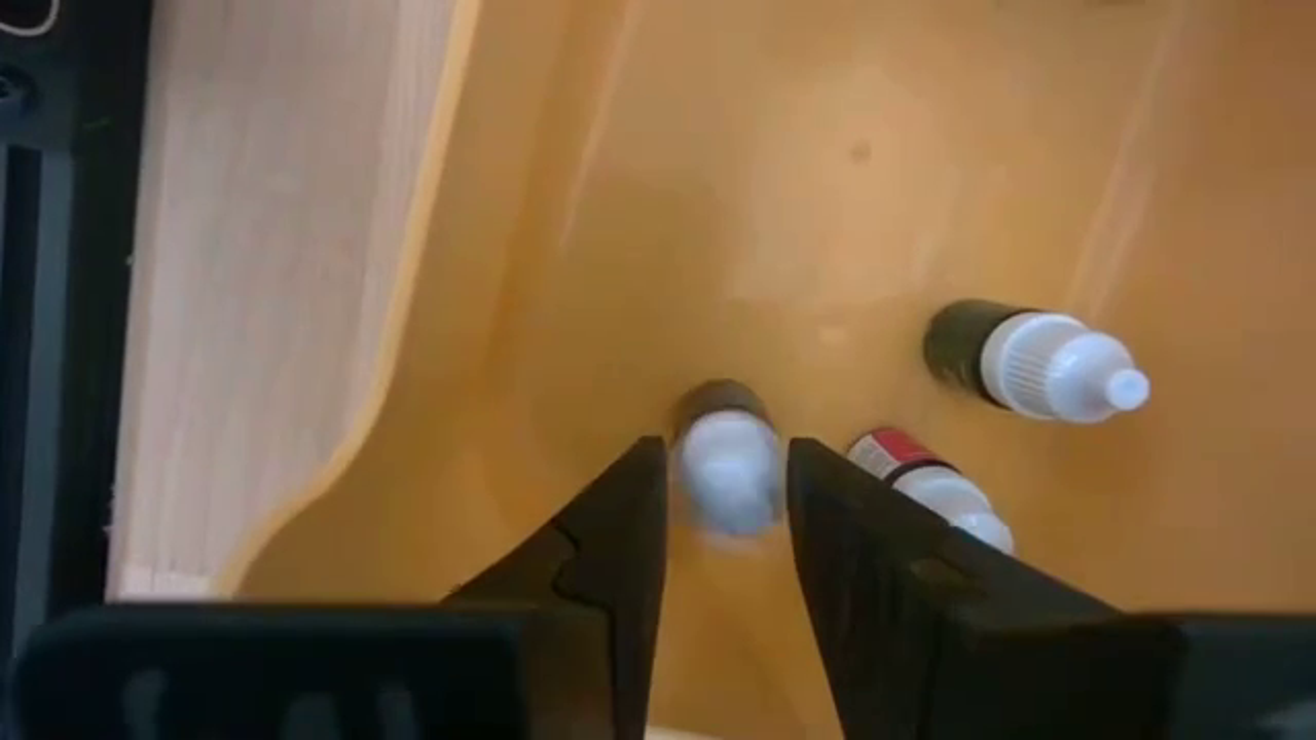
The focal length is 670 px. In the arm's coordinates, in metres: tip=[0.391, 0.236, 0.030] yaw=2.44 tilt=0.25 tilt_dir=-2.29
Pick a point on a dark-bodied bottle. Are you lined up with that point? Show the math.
Dark-bodied bottle: pixel (1029, 364)
Where the gripper would land: (725, 484)
Gap right in the picture: about 0.048 m
Gap up in the picture: about 0.019 m
Picture right, in the arm's axes = (cos(yaw), sin(yaw)) = (cos(2.44), sin(2.44)) = (-0.764, 0.645)
Picture up, in the arm's axes = (-sin(yaw), cos(yaw)) = (-0.645, -0.764)
Move = gap right * picture right + gap up * picture up = 0.048 * (-0.764, 0.645) + 0.019 * (-0.645, -0.764) = (-0.049, 0.016) m
Goal = tip + move = (0.391, 0.236) + (-0.049, 0.016) = (0.342, 0.252) m
Distance to move = sqrt((-0.049)^2 + 0.016^2) = 0.052 m
Lined up (within 0.02 m)? 0.052 >= 0.02, so no
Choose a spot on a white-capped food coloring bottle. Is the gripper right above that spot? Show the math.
White-capped food coloring bottle: pixel (720, 457)
Where the gripper would land: (725, 484)
Gap right in the picture: about -0.001 m
Gap up in the picture: about 0.006 m
Picture right, in the arm's axes = (cos(yaw), sin(yaw)) = (cos(2.44), sin(2.44)) = (-0.764, 0.645)
Picture up, in the arm's axes = (-sin(yaw), cos(yaw)) = (-0.645, -0.764)
Move = gap right * picture right + gap up * picture up = -0.001 * (-0.764, 0.645) + 0.006 * (-0.645, -0.764) = (-0.003, -0.005) m
Goal = tip + move = (0.391, 0.236) + (-0.003, -0.005) = (0.388, 0.231) m
Distance to move = sqrt((-0.003)^2 + (-0.005)^2) = 0.006 m
Lined up (within 0.02 m)? 0.006 < 0.02, so yes
